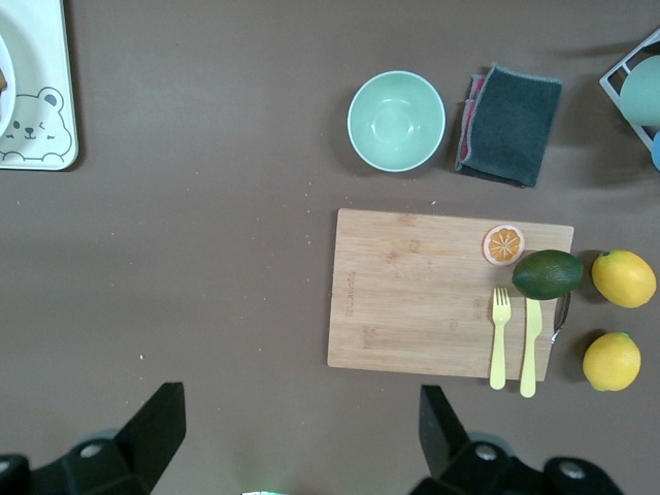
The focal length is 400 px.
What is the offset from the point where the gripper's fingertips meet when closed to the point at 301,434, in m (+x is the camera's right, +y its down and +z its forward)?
(-0.039, 0.240, 0.478)

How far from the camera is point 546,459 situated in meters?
0.636

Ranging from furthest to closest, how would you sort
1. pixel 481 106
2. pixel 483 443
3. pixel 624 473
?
pixel 624 473
pixel 481 106
pixel 483 443

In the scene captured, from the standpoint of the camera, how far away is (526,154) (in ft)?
1.729

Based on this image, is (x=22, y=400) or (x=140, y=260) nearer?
(x=140, y=260)

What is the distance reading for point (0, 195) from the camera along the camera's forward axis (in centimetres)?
57.8

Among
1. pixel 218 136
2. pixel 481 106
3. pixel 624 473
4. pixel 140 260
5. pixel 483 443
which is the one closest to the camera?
pixel 483 443

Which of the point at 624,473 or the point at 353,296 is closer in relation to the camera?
the point at 353,296

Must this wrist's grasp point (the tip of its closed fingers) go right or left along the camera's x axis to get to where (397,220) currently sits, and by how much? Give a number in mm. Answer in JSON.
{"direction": "right", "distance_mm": 101}

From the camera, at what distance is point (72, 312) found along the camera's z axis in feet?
2.004

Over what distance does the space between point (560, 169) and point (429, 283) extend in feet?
0.783

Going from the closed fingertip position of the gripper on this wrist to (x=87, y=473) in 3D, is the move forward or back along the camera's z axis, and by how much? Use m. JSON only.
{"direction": "back", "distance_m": 0.067}

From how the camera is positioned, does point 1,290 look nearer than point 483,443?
No

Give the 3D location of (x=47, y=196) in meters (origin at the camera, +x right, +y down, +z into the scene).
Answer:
(-0.415, -0.077, 0.577)

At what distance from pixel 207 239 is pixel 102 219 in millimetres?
158

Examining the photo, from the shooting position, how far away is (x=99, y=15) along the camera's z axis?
0.528 meters

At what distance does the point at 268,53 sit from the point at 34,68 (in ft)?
1.053

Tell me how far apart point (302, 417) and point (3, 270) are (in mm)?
511

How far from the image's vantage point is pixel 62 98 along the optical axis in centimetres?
54.5

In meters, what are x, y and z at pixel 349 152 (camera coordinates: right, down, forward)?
(0.023, -0.134, 0.552)

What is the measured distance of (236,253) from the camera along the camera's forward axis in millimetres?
586

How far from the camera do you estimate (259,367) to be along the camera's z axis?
62.1 centimetres

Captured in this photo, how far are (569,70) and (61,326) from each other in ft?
2.703

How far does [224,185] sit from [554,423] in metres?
0.625

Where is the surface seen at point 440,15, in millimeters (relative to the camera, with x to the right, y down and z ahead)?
(141, -304, 515)

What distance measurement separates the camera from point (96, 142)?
1.838ft

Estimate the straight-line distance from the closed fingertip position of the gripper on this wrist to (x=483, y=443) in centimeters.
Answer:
7.7
